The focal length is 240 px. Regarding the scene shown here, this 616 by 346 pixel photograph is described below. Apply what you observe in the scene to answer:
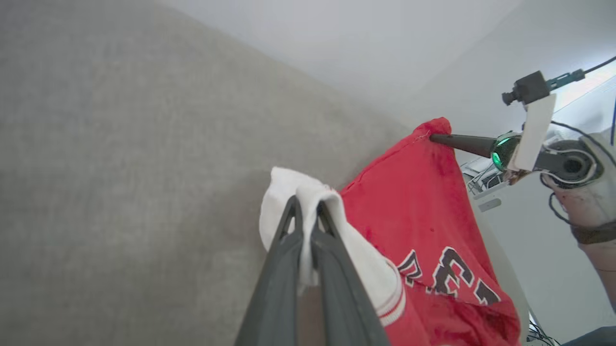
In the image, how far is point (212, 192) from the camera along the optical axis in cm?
14.8

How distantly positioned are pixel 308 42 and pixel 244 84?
35.0 centimetres

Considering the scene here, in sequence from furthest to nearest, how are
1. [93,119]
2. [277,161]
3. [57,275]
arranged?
[277,161]
[93,119]
[57,275]

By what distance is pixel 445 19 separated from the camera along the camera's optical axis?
50.4 cm

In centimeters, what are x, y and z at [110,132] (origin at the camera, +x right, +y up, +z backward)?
(-11.2, 2.0, -13.2)

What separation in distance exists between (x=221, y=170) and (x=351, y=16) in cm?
42.8

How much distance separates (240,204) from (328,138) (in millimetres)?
124

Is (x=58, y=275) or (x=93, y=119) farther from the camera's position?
(x=93, y=119)

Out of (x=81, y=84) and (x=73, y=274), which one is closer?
(x=73, y=274)

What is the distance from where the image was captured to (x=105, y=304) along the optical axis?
0.098 meters

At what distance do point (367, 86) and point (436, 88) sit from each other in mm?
277

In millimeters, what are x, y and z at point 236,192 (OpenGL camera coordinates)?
(-46, -17, -157)

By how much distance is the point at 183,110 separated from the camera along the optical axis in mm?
166

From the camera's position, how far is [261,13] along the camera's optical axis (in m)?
0.426

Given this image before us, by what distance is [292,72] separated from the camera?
0.898ft

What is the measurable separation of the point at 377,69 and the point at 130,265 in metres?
0.601

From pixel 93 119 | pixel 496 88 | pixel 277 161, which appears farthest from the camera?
pixel 496 88

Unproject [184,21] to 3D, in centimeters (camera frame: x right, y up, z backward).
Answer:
(-11.6, 13.8, -22.0)

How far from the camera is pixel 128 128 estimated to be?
139 mm

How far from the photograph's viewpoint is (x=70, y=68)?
0.453 ft

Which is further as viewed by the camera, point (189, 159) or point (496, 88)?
point (496, 88)

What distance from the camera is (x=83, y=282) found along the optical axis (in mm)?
97

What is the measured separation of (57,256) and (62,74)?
108 millimetres
